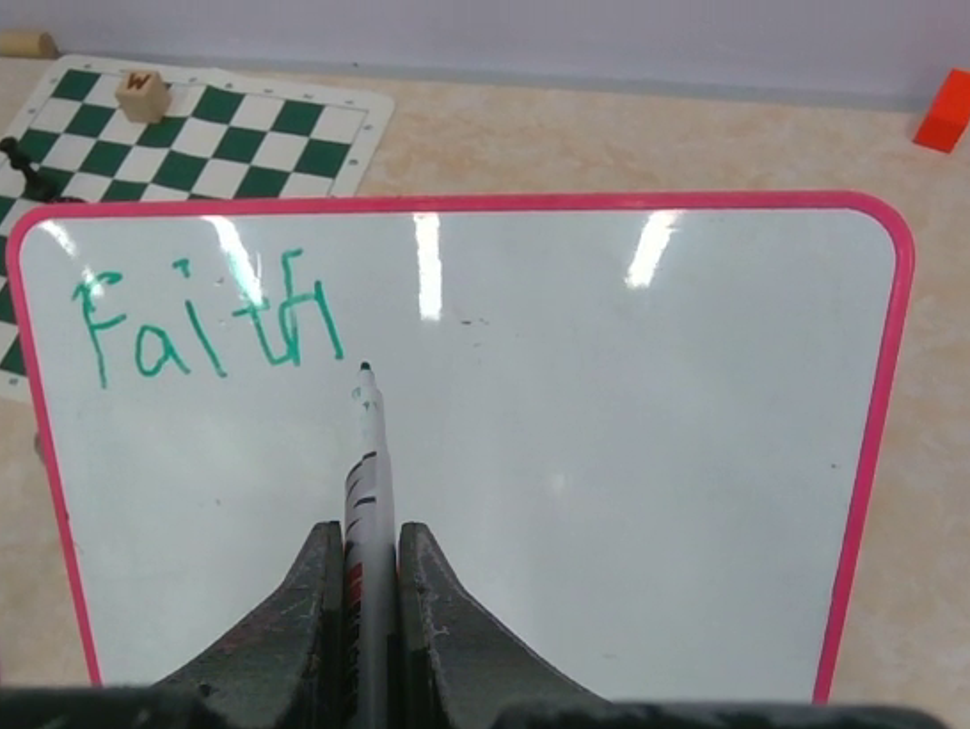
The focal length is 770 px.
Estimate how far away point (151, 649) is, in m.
0.384
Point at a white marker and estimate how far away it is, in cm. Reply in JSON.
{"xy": [370, 489], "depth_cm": 15.1}
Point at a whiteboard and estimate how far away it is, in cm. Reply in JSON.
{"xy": [628, 347], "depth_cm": 28.4}
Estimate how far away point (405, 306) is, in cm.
29.6
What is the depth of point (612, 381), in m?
0.289
